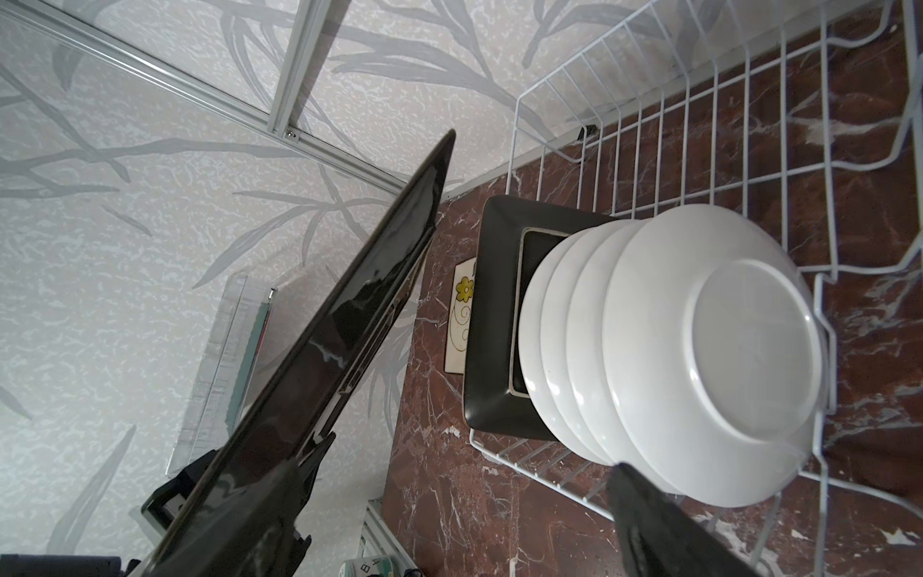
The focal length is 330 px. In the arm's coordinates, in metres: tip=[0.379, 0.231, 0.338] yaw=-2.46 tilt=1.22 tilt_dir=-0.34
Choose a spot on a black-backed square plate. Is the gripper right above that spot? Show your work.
Black-backed square plate: pixel (524, 227)
Spot straight below the gripper: (703, 468)
Gap right in the image ≈ -0.064 m
Gap up in the image ≈ 0.180 m
Image right, in the arm's axes = (cos(yaw), sin(yaw)) = (cos(-2.46), sin(-2.46)) = (-0.777, -0.630)
Image up, in the arm's axes = (-sin(yaw), cos(yaw)) = (0.630, -0.777)
Move = gap right × image right + gap up × image up = -0.064 × (-0.777, -0.630) + 0.180 × (0.630, -0.777) = (0.163, -0.100) m
Target = tip + move = (0.379, 0.231) + (0.163, -0.100) = (0.542, 0.131) m
Distance to move = √(0.163² + (-0.100)²) = 0.191 m
Lined up (within 0.02 m)? 0.191 ≥ 0.02, so no
